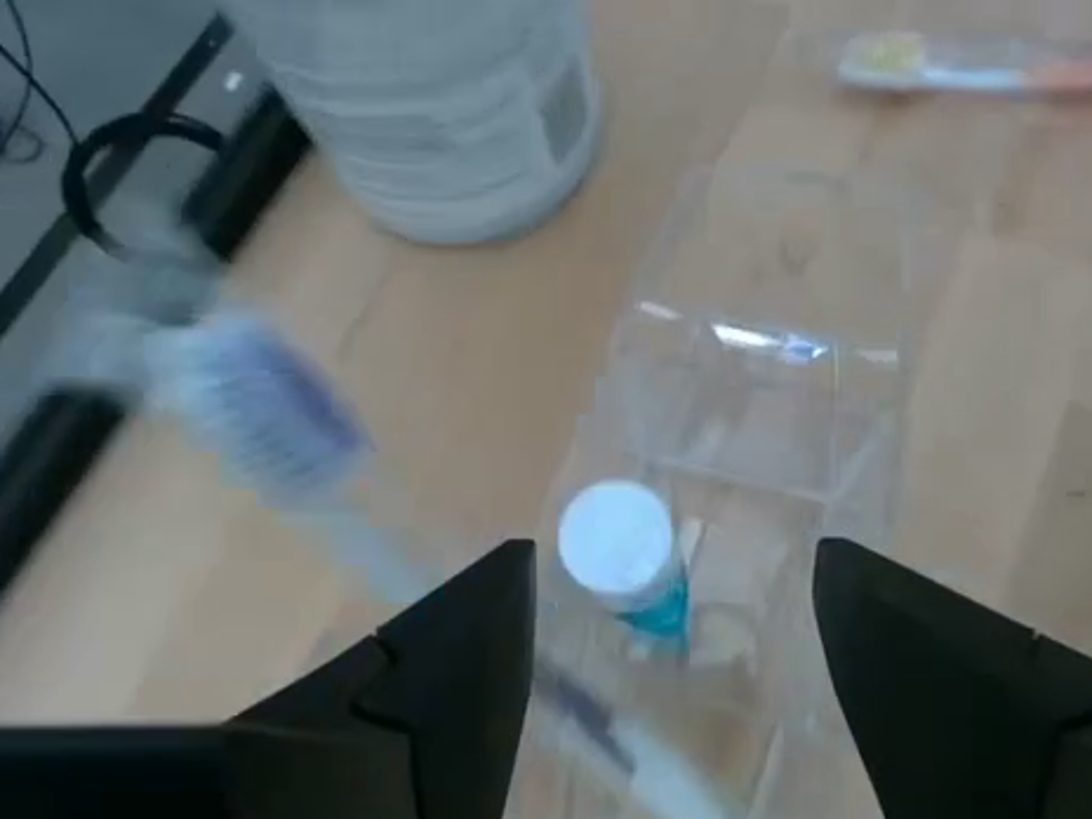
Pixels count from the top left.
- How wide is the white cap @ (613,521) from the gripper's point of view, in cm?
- 2.2 cm
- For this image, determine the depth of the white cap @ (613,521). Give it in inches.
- 5.8 in
